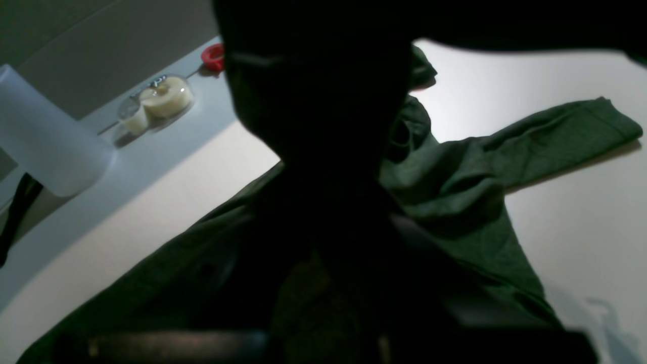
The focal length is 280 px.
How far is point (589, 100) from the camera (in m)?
0.233
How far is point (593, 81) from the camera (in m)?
0.248
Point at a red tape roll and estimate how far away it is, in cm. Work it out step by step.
Position in the image: (213, 57)
Endpoints: (212, 44), (212, 72)
Apparent size = 72 - 44 = 28 px
Real size ≈ 4.1 cm
Depth = focal length * real size / apparent size = 280 * 4.1 / 28 = 41.0 cm
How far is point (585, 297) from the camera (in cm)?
16.4
